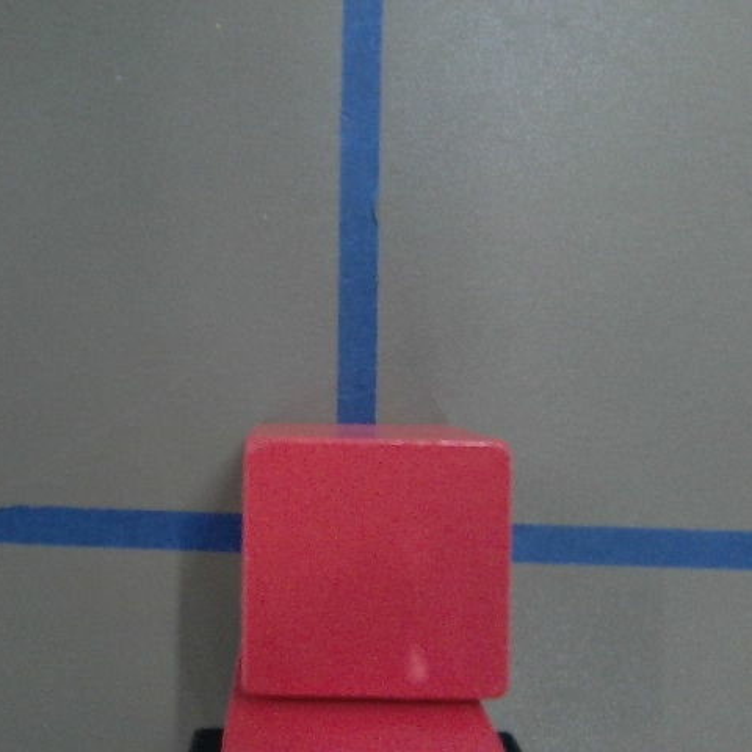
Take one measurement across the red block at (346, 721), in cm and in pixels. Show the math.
True span: about 5.1 cm
Opposite edges: (227, 721), (489, 721)
Span in pixels = 489 - 227 = 262 px
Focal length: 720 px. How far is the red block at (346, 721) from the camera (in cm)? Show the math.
Distance = focal length * true span / span in pixels = 720 * 5.1 / 262 = 14.0 cm
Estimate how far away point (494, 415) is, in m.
0.187
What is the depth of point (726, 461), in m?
0.187
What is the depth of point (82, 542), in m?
0.188
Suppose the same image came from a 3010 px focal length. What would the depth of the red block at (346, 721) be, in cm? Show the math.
Distance = focal length * true span / span in pixels = 3010 * 5.1 / 262 = 58.6 cm
